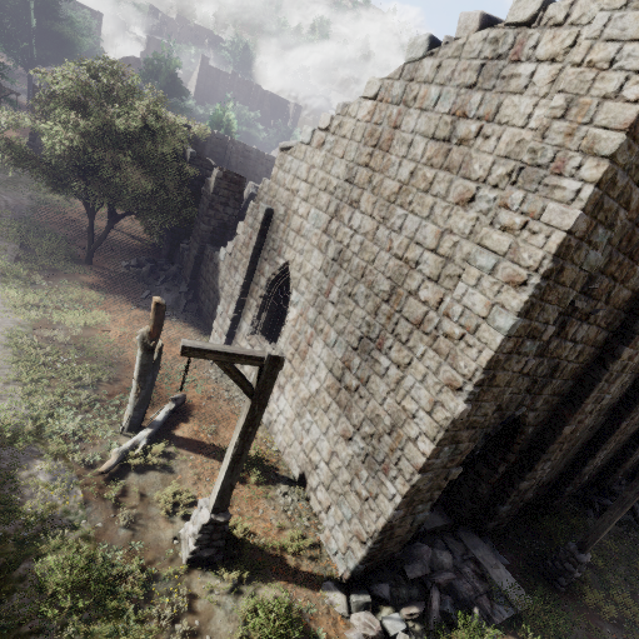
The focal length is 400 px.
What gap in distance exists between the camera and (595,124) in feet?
17.8

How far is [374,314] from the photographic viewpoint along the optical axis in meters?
9.11

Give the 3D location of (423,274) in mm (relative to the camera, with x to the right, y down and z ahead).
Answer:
(2115, -888, 8072)

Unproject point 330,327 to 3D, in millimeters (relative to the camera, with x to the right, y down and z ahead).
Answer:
(319, 223, 10425)

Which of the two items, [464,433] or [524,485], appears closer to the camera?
[464,433]

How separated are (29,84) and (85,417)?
55590mm

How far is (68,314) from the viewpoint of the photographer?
14.0 m

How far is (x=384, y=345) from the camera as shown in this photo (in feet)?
28.6

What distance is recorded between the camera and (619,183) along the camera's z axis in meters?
5.54

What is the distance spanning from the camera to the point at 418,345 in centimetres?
792

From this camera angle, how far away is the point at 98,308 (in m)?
15.9

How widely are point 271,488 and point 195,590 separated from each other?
3.17m

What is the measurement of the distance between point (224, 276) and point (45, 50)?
50589mm

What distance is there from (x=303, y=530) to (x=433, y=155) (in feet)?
28.9

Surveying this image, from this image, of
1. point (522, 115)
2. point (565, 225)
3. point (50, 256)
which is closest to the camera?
point (565, 225)

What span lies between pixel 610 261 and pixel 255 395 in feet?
22.8

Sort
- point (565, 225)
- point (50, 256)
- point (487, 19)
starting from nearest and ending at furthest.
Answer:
point (565, 225)
point (487, 19)
point (50, 256)

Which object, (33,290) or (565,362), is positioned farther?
(33,290)

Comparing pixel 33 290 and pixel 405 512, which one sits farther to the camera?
pixel 33 290

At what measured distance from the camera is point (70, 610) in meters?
6.27

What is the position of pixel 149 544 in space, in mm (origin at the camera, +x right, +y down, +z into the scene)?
(-3338, 4454, 7755)

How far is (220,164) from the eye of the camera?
31799mm

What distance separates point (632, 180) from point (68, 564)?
422 inches
